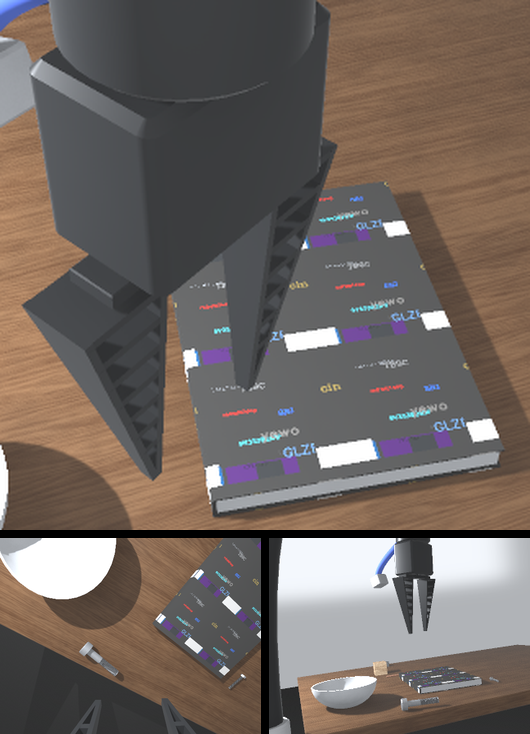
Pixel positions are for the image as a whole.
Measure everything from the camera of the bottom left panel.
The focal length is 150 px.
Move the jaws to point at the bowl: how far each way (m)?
0.104 m left; 0.119 m up

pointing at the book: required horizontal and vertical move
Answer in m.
0.135 m right; 0.058 m up

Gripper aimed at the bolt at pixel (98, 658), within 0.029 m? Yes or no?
No

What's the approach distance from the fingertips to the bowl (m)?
0.145 m

